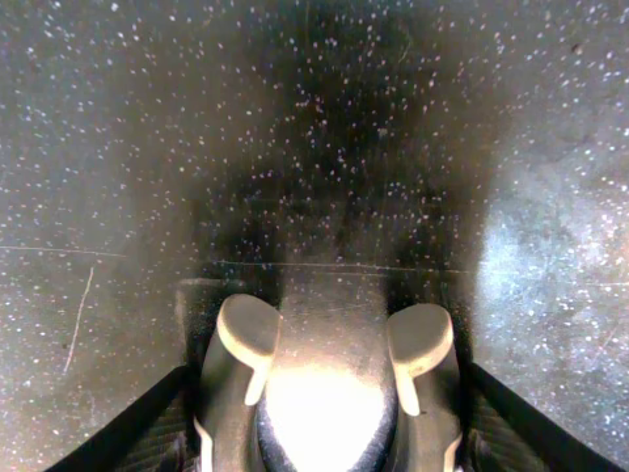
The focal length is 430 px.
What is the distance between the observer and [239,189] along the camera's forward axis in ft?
0.255

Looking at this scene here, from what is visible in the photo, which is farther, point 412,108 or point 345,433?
point 345,433

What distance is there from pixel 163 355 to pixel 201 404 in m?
0.017

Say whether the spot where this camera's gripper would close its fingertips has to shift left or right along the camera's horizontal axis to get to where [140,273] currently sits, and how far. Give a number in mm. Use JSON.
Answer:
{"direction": "left", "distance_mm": 35}

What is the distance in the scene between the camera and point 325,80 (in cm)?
7.0

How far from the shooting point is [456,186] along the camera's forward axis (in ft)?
0.253

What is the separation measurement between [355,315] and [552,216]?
0.042 m

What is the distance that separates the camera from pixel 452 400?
78 millimetres

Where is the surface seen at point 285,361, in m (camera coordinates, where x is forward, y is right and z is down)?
(0.092, -0.006, 0.027)

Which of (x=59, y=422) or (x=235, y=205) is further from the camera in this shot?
(x=59, y=422)

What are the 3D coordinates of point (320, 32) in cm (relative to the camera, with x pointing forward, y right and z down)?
(6.7, 0.1, -3.2)

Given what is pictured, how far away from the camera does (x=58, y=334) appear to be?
91mm

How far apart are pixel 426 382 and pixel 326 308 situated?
2.4 centimetres

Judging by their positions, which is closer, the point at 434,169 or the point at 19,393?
the point at 434,169

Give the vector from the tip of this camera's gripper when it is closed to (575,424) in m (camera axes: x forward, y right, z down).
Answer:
(0.002, 0.061, 0.008)

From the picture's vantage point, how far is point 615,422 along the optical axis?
9.8cm

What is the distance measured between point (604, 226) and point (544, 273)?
14 millimetres

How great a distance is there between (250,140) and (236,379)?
0.042 metres

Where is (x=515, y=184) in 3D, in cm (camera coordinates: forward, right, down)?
(7.7, 3.6, -0.9)

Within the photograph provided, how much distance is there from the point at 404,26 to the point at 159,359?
81 mm

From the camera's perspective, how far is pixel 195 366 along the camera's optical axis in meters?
0.093

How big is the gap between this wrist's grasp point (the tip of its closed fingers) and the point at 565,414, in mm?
58

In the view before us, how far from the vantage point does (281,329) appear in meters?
0.089

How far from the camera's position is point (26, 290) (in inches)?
3.40
